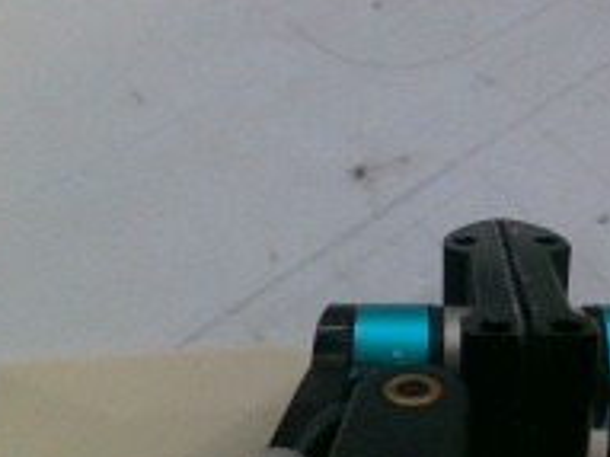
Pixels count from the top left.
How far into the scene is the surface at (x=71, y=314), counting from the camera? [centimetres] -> 13.8 centimetres
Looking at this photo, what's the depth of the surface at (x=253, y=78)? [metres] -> 0.171 metres
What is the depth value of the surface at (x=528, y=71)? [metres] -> 0.164 metres
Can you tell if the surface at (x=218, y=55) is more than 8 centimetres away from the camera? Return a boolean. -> true
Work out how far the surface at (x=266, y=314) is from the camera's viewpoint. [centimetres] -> 13.3 centimetres
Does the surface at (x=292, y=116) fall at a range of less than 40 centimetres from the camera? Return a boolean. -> true
